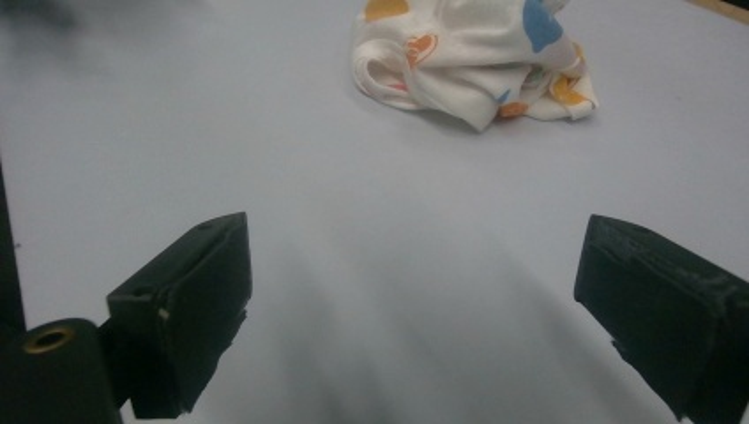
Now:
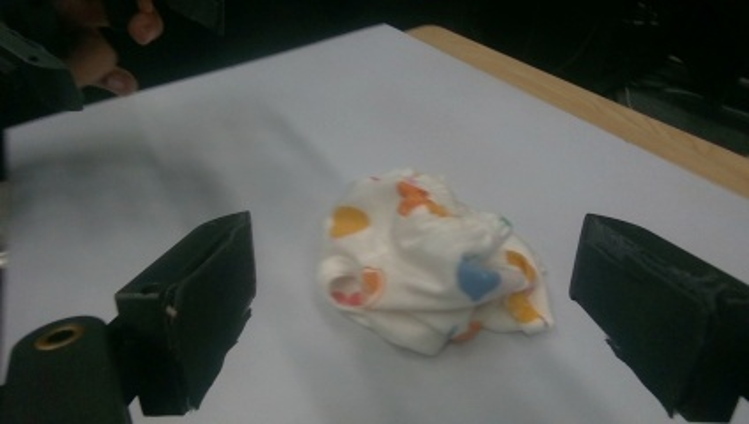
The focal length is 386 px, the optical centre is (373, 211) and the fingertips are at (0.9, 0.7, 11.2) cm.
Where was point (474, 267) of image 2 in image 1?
[541, 4]
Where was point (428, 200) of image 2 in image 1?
out of view
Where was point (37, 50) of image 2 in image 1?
out of view
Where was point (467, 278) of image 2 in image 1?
[533, 16]
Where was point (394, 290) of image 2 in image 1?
[449, 43]
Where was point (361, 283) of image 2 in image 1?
[405, 54]
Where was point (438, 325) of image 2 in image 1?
[492, 86]
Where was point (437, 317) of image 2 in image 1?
[491, 76]
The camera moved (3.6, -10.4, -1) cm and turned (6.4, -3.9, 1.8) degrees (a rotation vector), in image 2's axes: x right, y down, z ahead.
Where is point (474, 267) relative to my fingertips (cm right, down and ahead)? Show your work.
Same point in image 1: (541, 4)
Lens distortion: small
Corrected for the turn = (541, 4) rotated by (-6.4, 3.9, -1.8) degrees = (557, 46)
Shift in y = 46 − 267 = -221 px
Pixels from centre = 46 − 211 = -165 px
Depth = (focal length × move down − pixels from centre × move ahead) / shift = (386 × (-10.4) − (-165) × (-1)) / (-221) = (-4014.4 − 165) / (-221) = -4179.4 / (-221) = 18.9 cm
Right of the camera = (x − centre x) × depth / focal length = (474 − 373) × 18.9 / 386 = 4.9 cm
Down from the camera = (y − centre y) × depth / focal length = (267 − 211) × 18.9 / 386 = 2.7 cm
Offset = (right, down, depth) − fingertips = (4.9, 2.7, 18.9) − (0.9, 0.7, 11.2) = (4.0, 2.0, 7.7) cm
Between the fingers? no
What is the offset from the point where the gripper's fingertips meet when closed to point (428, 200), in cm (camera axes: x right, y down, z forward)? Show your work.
Same point in image 1: out of view, so can't triangulate
Estimated depth ≈ 21.8 cm
Right of the camera = (x − centre x) × depth / focal length = (428 − 373) × 21.8 / 386 = 3.1 cm
Down from the camera = (y − centre y) × depth / focal length = (200 − 211) × 21.8 / 386 = -0.6 cm
Offset = (right, down, depth) − fingertips = (3.1, -0.6, 21.8) − (0.9, 0.7, 11.2) = (2.2, -1.3, 10.6) cm
Between the fingers? no
